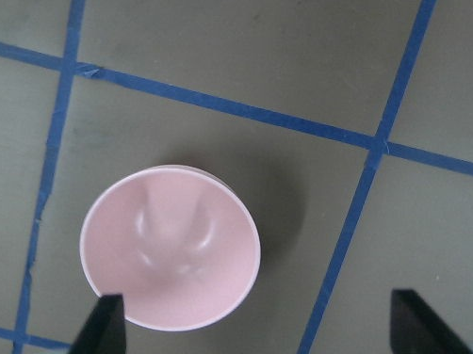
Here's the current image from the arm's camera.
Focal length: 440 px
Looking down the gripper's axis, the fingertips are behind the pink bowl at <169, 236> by 17.8 centimeters.
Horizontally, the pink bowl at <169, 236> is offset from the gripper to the left.
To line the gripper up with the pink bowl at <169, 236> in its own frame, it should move 5.5 centimeters left and 3.3 centimeters down.
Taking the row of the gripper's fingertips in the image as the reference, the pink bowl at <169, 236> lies above it.
